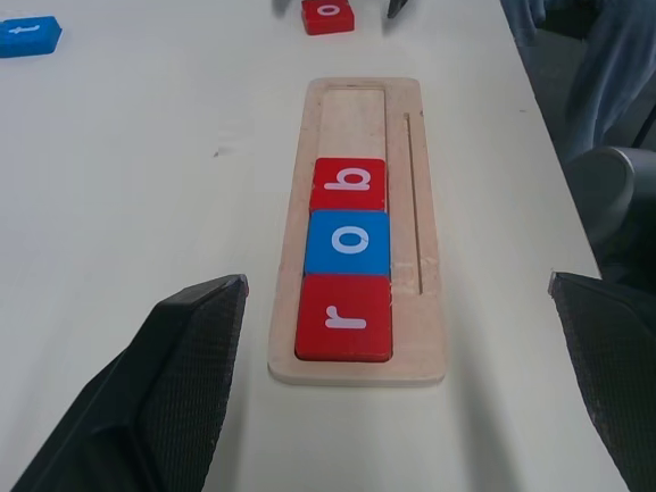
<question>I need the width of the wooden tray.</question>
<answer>5.7cm</answer>
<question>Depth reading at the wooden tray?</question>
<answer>21.6cm</answer>
